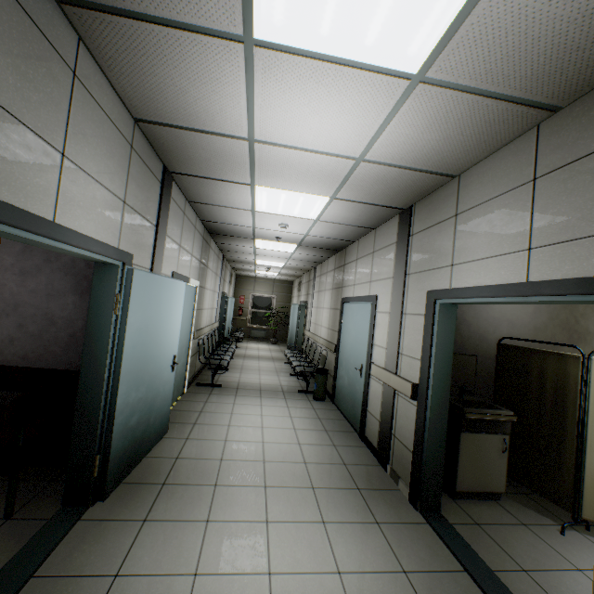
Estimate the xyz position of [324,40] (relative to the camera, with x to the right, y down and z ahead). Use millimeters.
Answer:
(146, -1372, 1588)

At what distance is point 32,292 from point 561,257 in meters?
4.64

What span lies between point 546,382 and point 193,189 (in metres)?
4.79

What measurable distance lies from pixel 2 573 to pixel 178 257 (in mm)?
3418

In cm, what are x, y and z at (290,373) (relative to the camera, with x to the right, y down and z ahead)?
(-19, 213, 825)

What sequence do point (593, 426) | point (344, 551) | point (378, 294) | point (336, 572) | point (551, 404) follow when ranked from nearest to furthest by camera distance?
point (336, 572) < point (344, 551) < point (593, 426) < point (551, 404) < point (378, 294)

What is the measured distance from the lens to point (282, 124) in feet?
7.74

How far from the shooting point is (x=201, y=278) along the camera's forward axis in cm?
633

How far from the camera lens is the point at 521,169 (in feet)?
7.13

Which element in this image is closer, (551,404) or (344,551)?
(344,551)

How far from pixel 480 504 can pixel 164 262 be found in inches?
178

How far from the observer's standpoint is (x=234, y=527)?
2.45m

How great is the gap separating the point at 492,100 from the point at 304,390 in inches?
235

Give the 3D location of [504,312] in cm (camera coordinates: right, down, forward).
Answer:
(274, 20, 393)

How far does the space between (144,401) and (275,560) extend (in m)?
1.92

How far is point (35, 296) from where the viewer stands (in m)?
3.18

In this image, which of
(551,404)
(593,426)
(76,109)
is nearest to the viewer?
(76,109)

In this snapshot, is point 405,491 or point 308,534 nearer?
point 308,534

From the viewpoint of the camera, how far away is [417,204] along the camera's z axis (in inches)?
143

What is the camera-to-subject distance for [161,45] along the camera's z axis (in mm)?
1728

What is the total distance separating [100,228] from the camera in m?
2.21

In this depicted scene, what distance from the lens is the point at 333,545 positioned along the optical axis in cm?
238

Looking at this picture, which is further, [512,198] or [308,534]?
[308,534]
